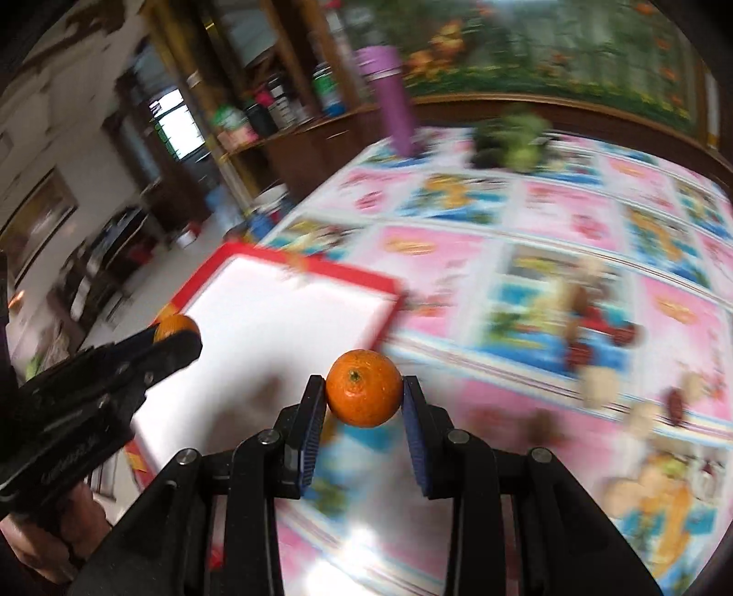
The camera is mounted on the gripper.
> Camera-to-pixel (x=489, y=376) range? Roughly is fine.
About 7 in
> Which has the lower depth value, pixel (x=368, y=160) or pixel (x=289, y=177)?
Pixel (x=368, y=160)
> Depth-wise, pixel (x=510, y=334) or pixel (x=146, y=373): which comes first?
Pixel (x=146, y=373)
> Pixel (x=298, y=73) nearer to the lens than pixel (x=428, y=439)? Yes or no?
No
